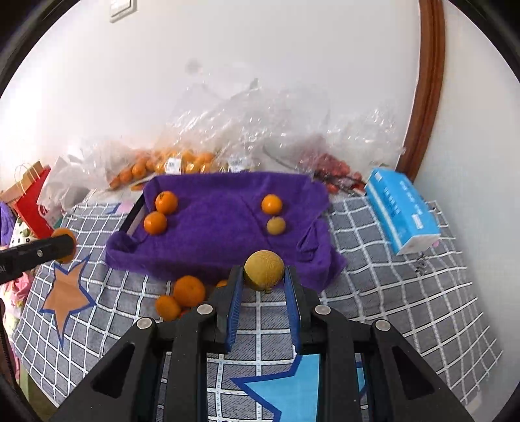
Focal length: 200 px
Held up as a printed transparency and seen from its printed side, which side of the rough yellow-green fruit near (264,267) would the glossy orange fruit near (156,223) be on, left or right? left
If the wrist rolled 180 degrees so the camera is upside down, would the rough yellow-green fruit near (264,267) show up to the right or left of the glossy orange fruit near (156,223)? left
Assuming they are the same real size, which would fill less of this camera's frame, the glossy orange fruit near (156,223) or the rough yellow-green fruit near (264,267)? the glossy orange fruit
